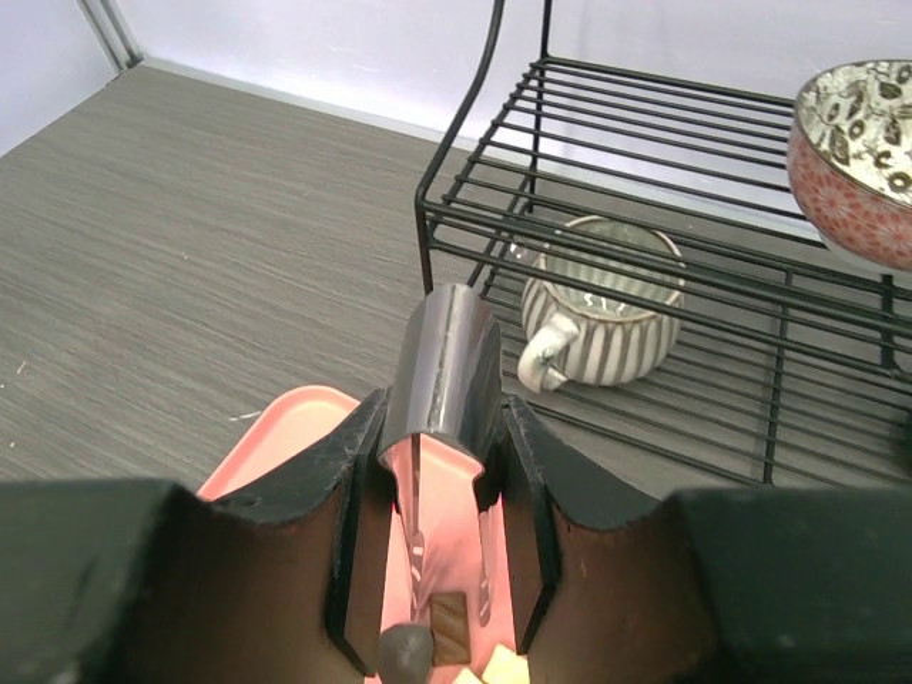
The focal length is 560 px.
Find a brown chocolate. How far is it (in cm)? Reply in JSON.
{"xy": [448, 606], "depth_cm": 29.4}
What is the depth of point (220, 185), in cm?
52.5
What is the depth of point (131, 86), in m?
0.637
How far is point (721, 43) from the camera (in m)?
0.408
